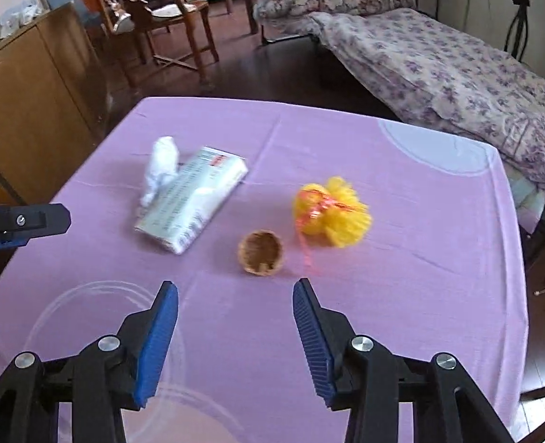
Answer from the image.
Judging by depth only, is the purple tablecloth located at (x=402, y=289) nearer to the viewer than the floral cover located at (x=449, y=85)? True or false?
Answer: True.
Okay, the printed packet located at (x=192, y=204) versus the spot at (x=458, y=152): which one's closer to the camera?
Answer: printed packet located at (x=192, y=204)
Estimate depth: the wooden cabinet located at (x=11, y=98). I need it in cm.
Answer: 48.5
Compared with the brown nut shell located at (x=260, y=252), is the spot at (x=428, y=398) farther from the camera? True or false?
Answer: False.
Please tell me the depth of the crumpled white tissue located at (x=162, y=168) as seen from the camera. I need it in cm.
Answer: 22.9
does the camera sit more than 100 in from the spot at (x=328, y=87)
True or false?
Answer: False.
